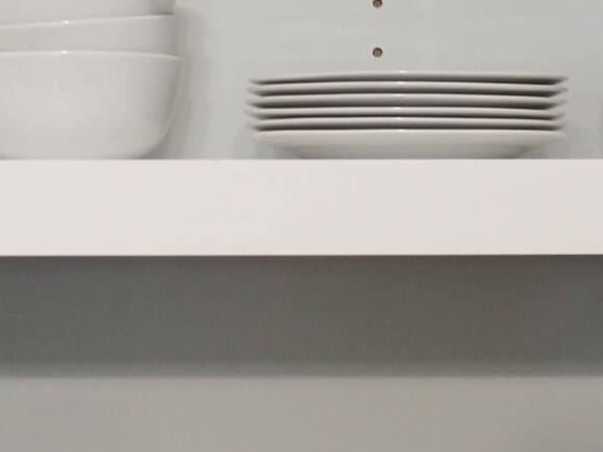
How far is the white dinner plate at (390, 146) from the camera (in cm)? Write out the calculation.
Edge pixels: (258, 144), (552, 144)
Actual span ≈ 18.7 cm
Span in pixels = 552 − 258 = 294 px
Focal length ≈ 1740 px
Depth = focal length × actual span / span in pixels = 1740 × 18.7 / 294 = 110.7 cm
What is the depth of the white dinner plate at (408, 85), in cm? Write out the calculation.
Edge pixels: (253, 83), (563, 89)
Actual span ≈ 19.6 cm
Span in pixels = √((563 − 253)² + (89 − 83)²) = 310 px
Depth = focal length × actual span / span in pixels = 1740 × 19.6 / 310 = 110.0 cm
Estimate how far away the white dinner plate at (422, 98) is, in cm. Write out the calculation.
Edge pixels: (253, 96), (564, 92)
Actual span ≈ 19.7 cm
Span in pixels = √((564 − 253)² + (96 − 92)²) = 311 px
Depth = focal length × actual span / span in pixels = 1740 × 19.7 / 311 = 110.2 cm
